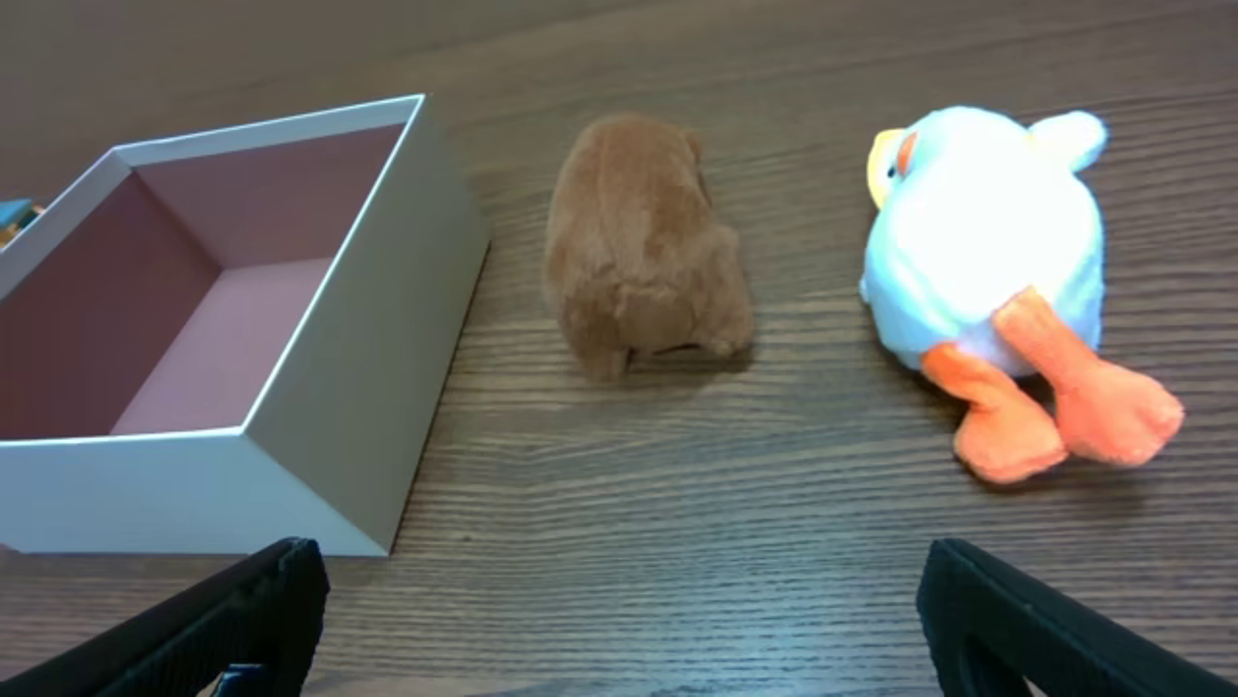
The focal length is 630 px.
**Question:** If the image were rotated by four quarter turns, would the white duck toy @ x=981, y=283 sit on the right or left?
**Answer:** right

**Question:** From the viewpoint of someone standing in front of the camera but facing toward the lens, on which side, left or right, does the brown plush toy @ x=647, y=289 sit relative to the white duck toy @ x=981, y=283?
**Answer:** right

